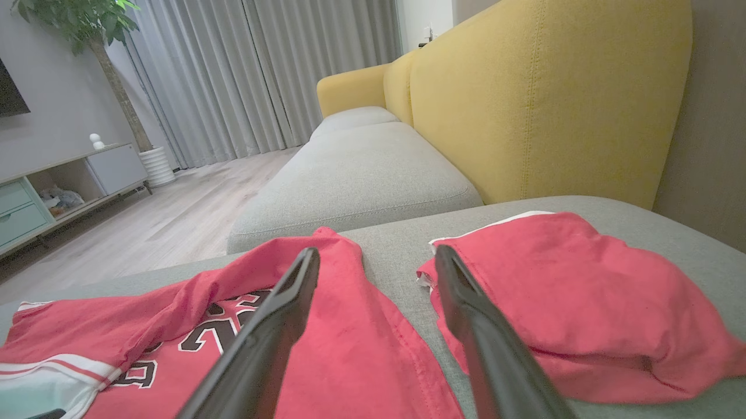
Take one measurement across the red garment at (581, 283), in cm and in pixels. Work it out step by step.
Real size ~ 16.7 cm
Opposite edges: (525, 217), (680, 400)
Size in pixels = sqrt((680 - 525)**2 + (400 - 217)**2) = 240 px
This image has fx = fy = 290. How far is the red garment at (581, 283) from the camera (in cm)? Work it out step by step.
Distance = focal length * real size / size in pixels = 290 * 16.7 / 240 = 20.2 cm
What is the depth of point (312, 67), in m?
3.16
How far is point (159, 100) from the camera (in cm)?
320.3
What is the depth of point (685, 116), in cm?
47.2
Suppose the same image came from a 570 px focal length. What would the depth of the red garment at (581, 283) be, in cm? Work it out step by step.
Distance = focal length * real size / size in pixels = 570 * 16.7 / 240 = 39.7 cm
